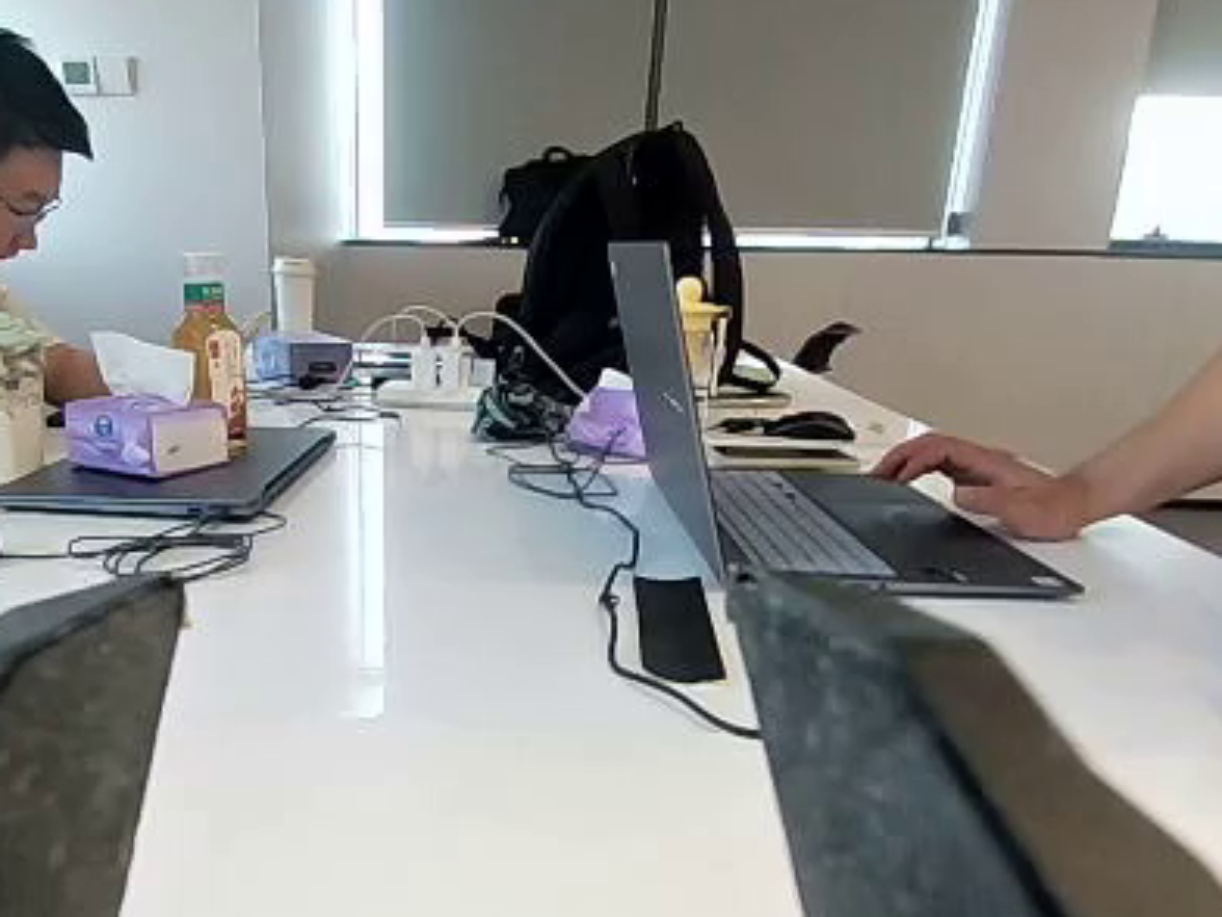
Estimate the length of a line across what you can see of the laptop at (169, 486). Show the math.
True size ~ 26.7 cm
Opposite edges: (32, 511), (317, 461)
Size in pixels = sqrt((317 - 32)**2 + (511 - 461)**2) = 289 px
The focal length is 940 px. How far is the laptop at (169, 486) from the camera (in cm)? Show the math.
Distance = focal length * true size / size in pixels = 940 * 26.7 / 289 = 86.8 cm
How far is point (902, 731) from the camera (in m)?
0.07
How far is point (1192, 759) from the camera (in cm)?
45.6
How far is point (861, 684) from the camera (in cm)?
7.4
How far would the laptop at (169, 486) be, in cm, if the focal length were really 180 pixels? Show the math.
Distance = focal length * true size / size in pixels = 180 * 26.7 / 289 = 16.6 cm
